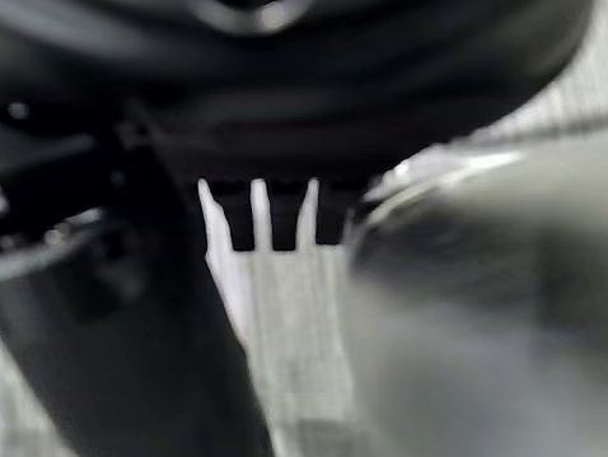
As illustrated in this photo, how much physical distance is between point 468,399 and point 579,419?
0.070ft

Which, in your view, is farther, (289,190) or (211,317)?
(289,190)

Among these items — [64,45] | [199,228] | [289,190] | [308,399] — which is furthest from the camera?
[308,399]

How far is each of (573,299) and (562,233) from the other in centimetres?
1.2

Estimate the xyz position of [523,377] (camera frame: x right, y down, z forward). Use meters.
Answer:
(0.050, 0.034, 0.089)

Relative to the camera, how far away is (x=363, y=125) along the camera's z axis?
5.9cm

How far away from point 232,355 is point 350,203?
0.208 ft

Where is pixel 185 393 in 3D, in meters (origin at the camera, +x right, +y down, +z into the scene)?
(-0.021, 0.029, 0.064)

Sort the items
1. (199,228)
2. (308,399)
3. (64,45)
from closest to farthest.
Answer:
(64,45) < (199,228) < (308,399)

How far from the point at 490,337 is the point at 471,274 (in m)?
0.013

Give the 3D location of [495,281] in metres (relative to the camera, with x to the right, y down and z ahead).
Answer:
(0.036, 0.010, 0.075)

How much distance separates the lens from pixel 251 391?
0.079 meters

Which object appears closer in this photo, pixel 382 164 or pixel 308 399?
pixel 382 164

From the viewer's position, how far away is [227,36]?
0.166 feet

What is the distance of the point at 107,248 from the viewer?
51mm

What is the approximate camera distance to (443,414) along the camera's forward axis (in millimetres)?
96

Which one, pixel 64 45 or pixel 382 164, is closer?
pixel 64 45

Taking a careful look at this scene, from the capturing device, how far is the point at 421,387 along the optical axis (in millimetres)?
76

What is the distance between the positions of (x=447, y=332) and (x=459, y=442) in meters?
0.037

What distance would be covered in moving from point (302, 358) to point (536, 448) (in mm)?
601

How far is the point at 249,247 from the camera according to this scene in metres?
0.162

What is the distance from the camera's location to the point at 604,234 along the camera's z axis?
6.9 cm

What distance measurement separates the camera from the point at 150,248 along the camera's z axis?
55mm
